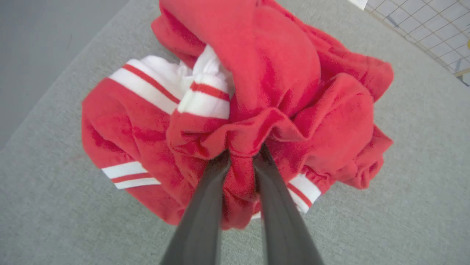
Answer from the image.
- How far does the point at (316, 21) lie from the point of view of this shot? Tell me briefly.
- 17.6 cm from the camera.
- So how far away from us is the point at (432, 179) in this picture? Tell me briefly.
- About 14.9 cm.
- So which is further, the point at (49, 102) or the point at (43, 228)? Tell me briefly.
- The point at (49, 102) is further.
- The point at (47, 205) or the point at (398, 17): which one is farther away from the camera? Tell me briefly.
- It's the point at (398, 17).
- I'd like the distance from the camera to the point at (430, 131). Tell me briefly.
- The camera is 16.0 cm from the point at (430, 131).
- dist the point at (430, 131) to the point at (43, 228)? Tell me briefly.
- Roughly 33.6 cm in a straight line.
